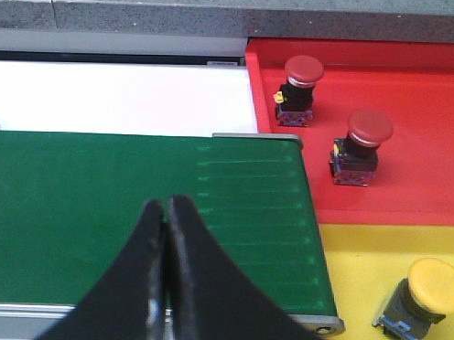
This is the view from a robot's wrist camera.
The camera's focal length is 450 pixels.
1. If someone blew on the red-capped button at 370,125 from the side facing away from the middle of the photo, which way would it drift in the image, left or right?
left
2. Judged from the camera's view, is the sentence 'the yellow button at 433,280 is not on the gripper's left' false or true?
true
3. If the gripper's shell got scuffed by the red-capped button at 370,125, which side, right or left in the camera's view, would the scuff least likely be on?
left
